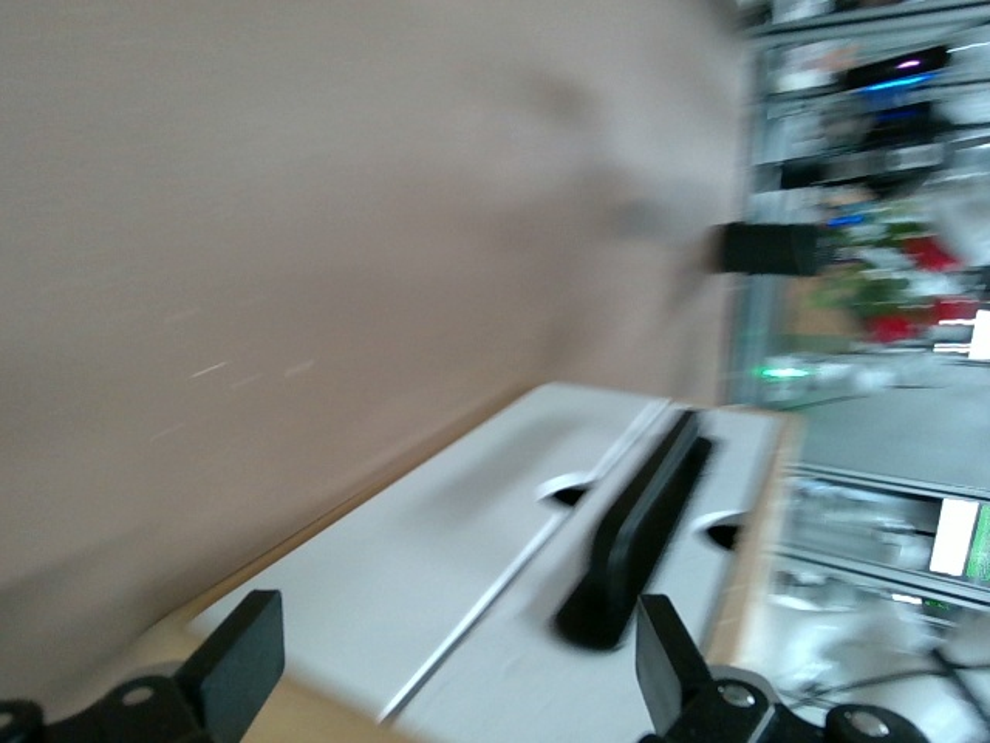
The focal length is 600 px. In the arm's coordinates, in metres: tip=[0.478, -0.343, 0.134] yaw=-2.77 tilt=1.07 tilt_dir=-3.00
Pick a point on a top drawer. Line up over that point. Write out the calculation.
Top drawer: at (464, 544)
Going straight down, the gripper lands at: (138, 487)
Error right in the image ≈ 0.098 m
Error up in the image ≈ -0.054 m
Image right, in the arm's axes = (cos(yaw), sin(yaw)) = (cos(-2.77), sin(-2.77)) = (-0.932, -0.363)
Image up, in the arm's axes = (-sin(yaw), cos(yaw)) = (0.363, -0.932)
Move = error right × image right + error up × image up = 0.098 × (-0.932, -0.363) + (-0.054) × (0.363, -0.932) = (-0.111, 0.015) m
New position = tip + move = (0.478, -0.343) + (-0.111, 0.015) = (0.367, -0.328) m
Distance to move = √((-0.111)² + 0.015²) = 0.112 m
Already lined up (within 0.02 m)? 0.112 ≥ 0.02, so no
